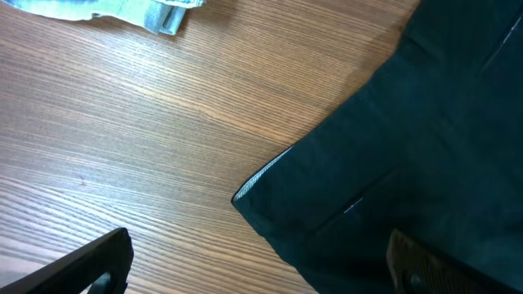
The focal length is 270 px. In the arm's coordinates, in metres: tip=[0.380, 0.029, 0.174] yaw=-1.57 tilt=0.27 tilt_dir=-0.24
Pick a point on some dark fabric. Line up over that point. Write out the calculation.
Dark fabric: at (411, 155)
Spot straight below the gripper: (249, 145)
Error right in the image ≈ 0.178 m
Error up in the image ≈ -0.013 m
Image right, in the arm's axes = (cos(yaw), sin(yaw)) = (cos(-1.57), sin(-1.57)) = (0.001, -1.000)
Image up, in the arm's axes = (-sin(yaw), cos(yaw)) = (1.000, 0.001)
Move = error right * image right + error up * image up = 0.178 * (0.001, -1.000) + (-0.013) * (1.000, 0.001) = (-0.013, -0.178) m
New position = tip + move = (0.380, 0.029) + (-0.013, -0.178) = (0.367, -0.149) m
Distance to move = sqrt((-0.013)^2 + (-0.178)^2) = 0.178 m
Already lined up (within 0.02 m)? 0.178 >= 0.02, so no
